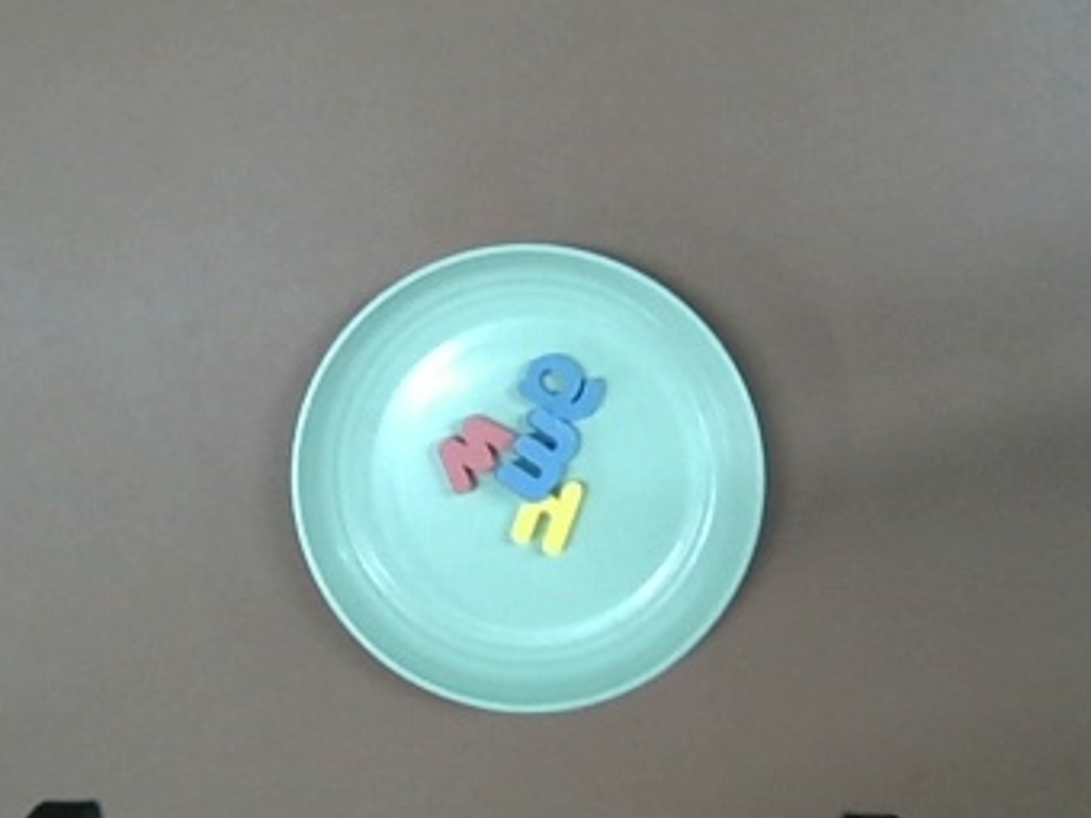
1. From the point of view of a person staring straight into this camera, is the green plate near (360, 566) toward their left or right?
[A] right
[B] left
[A] right
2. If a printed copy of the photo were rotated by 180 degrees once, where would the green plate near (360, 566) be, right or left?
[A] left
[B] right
[B] right
